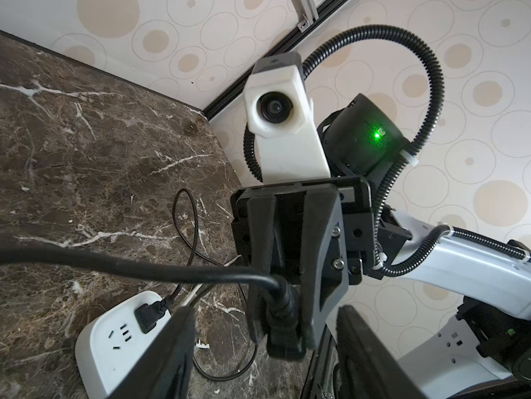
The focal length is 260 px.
gap fingertips the black plug (inches)	10.0
the white power strip alignment move from the tool axis (inches)	left 5.9 and down 6.7
gripper advance to level with the white power strip (inches)	3.7
